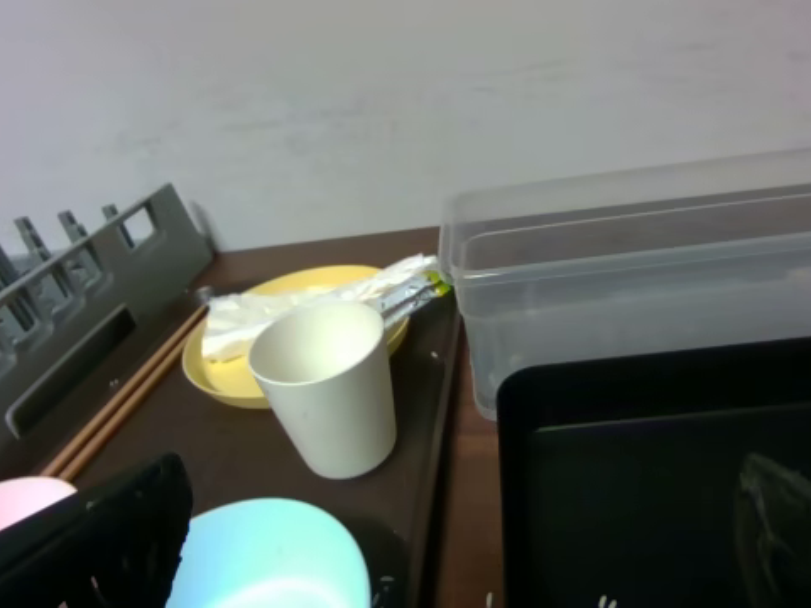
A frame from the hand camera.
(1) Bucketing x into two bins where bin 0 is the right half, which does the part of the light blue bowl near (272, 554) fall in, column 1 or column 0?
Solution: Column 1
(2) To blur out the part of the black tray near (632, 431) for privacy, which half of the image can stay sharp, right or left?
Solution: Left
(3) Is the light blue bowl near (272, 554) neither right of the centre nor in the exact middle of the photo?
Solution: Yes
